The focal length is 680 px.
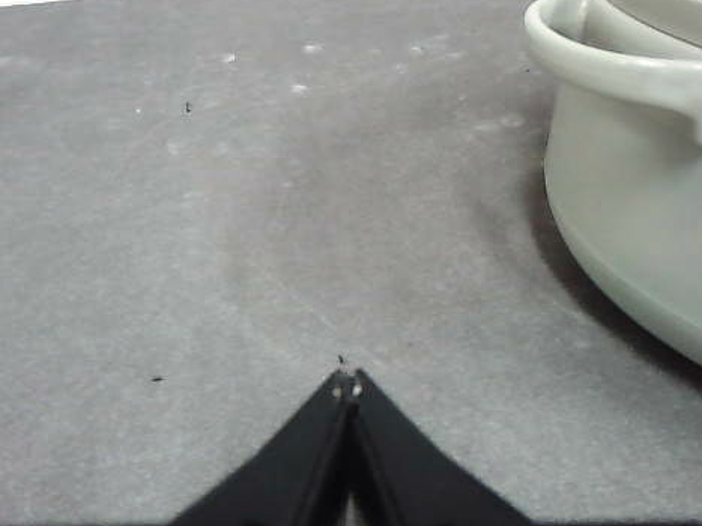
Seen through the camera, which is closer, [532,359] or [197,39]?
[532,359]

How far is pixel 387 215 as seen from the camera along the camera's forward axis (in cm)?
34.5

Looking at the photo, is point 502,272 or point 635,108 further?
point 502,272

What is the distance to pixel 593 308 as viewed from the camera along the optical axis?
283mm

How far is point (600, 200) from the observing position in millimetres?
242

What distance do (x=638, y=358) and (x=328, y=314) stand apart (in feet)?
0.40

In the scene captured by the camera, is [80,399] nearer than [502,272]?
Yes

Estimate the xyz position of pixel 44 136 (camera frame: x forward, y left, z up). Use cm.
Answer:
(43.8, 19.7, 8.2)

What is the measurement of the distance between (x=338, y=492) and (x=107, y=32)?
575 mm

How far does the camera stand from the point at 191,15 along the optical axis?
61.7 centimetres

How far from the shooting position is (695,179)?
7.92 inches

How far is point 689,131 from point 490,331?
4.39 inches

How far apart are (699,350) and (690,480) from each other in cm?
4.1

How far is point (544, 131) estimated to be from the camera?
1.324 ft

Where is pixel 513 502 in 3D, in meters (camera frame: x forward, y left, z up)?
(0.217, -0.051, -0.075)

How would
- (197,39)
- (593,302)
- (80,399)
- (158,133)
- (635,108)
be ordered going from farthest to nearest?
(197,39), (158,133), (593,302), (80,399), (635,108)

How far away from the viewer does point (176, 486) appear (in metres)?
0.23

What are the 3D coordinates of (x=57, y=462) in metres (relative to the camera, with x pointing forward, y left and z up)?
(0.239, 0.102, -0.069)

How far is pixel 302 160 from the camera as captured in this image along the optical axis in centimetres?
39.5

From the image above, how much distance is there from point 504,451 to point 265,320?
11.2cm

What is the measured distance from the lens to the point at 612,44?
0.697ft

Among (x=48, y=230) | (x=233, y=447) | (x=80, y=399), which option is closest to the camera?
(x=233, y=447)

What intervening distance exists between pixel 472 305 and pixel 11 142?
1.049ft
